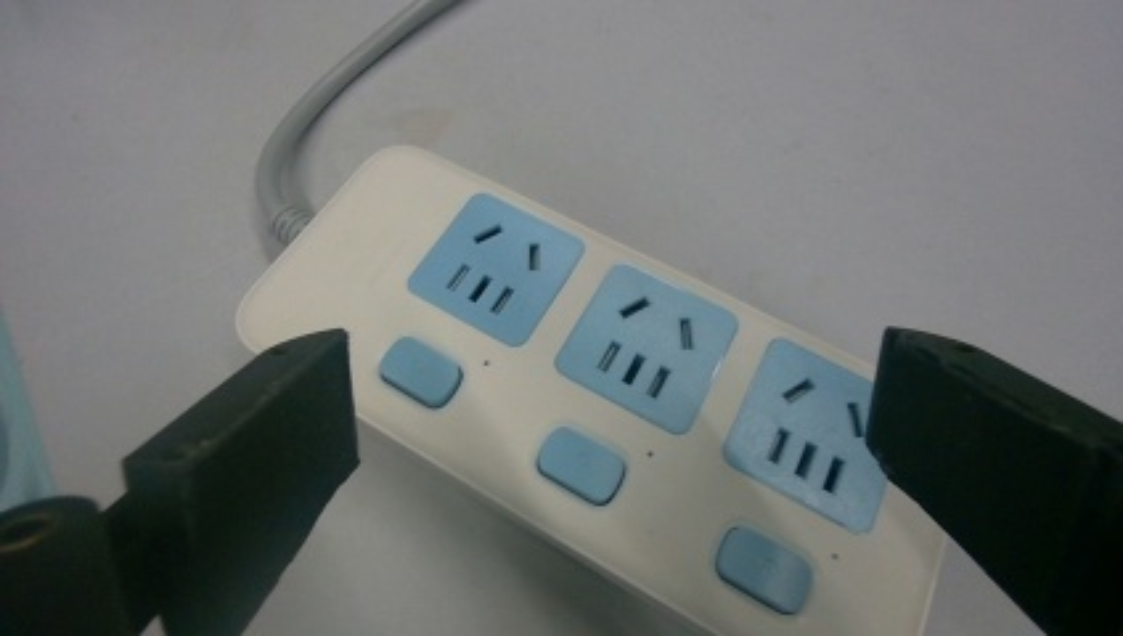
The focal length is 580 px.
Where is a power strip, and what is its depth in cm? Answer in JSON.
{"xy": [597, 385], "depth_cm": 13.1}
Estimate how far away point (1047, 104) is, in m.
0.208
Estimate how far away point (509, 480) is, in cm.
12.2
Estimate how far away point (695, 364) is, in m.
0.133
